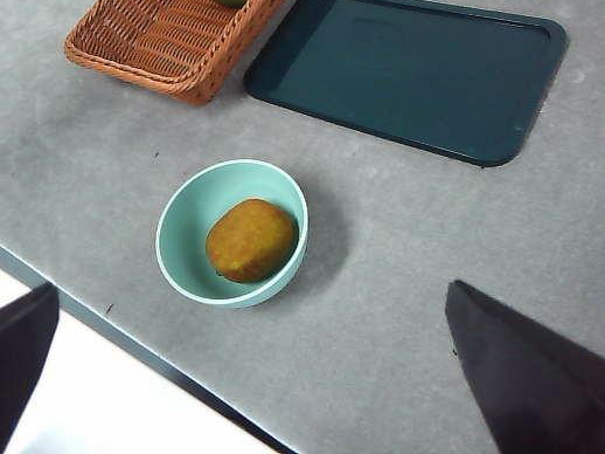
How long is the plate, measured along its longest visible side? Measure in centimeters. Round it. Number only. 27
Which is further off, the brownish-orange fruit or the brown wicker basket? brown wicker basket
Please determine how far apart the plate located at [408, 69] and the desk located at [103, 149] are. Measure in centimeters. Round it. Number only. 32
